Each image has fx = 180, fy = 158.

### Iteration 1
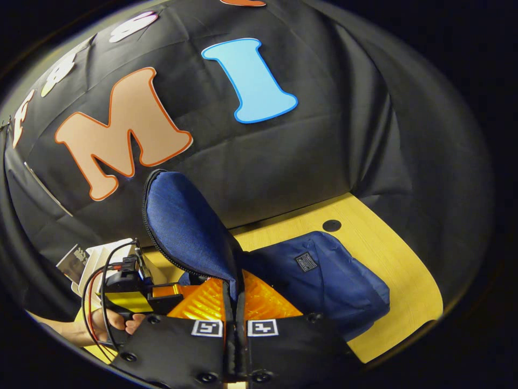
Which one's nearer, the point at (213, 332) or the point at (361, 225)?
point at (213, 332)
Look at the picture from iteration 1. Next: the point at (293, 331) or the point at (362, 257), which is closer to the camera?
point at (293, 331)
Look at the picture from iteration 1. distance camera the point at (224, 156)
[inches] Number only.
18.8

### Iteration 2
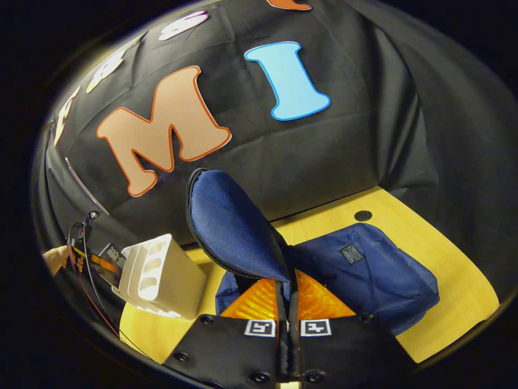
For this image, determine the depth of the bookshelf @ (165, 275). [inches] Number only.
14.1
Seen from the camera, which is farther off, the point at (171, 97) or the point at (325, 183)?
point at (325, 183)
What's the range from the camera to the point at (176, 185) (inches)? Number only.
19.5
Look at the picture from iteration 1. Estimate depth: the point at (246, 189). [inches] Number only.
21.6
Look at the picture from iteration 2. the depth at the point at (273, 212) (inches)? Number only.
23.4
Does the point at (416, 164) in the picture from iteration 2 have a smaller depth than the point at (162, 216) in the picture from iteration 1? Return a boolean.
false
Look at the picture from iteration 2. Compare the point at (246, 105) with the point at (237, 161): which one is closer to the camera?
point at (246, 105)
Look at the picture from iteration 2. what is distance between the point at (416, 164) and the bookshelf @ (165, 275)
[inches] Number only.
35.1
